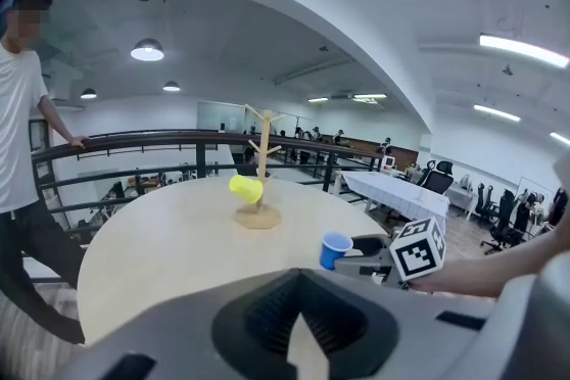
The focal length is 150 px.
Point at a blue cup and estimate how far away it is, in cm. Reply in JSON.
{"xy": [337, 243], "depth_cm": 34.5}
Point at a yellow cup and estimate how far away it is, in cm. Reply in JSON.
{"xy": [248, 189], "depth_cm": 41.9}
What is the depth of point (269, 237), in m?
0.423
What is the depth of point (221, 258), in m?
0.316
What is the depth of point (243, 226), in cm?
44.9
